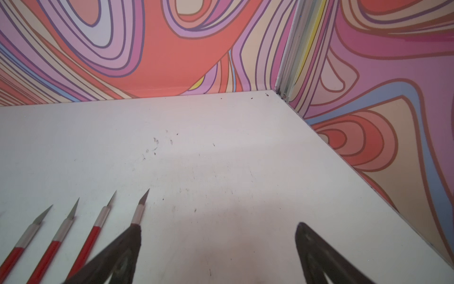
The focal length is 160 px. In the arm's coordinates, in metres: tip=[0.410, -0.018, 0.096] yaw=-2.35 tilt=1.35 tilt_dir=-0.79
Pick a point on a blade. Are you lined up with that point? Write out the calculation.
Blade: pixel (38, 220)
Going straight down, the gripper lands at: (214, 275)
Gap right in the image: about -0.198 m
Gap up in the image: about 0.042 m
Image right, in the arm's axes = (cos(yaw), sin(yaw)) = (cos(-2.35), sin(-2.35)) = (-0.703, -0.711)
Image up, in the arm's axes = (-sin(yaw), cos(yaw)) = (0.711, -0.703)
Move = gap right * image right + gap up * image up = -0.198 * (-0.703, -0.711) + 0.042 * (0.711, -0.703) = (0.169, 0.111) m
Goal = tip + move = (0.410, -0.018) + (0.169, 0.111) = (0.579, 0.093) m
Distance to move = sqrt(0.169^2 + 0.111^2) = 0.202 m
Lined up (within 0.02 m)? 0.202 >= 0.02, so no
